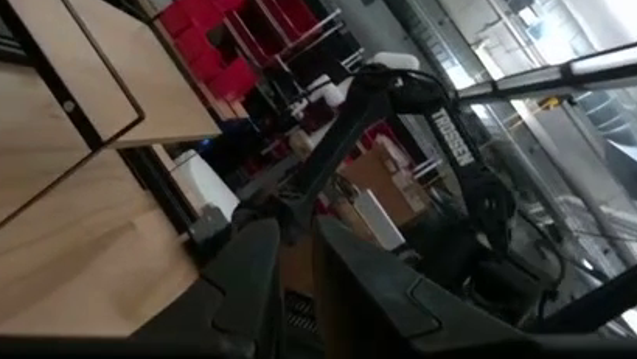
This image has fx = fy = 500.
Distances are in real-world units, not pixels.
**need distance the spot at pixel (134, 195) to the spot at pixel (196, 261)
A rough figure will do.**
147 mm

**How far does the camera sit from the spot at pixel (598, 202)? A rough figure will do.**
4577 mm

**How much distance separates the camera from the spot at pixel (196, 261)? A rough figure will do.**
779 mm

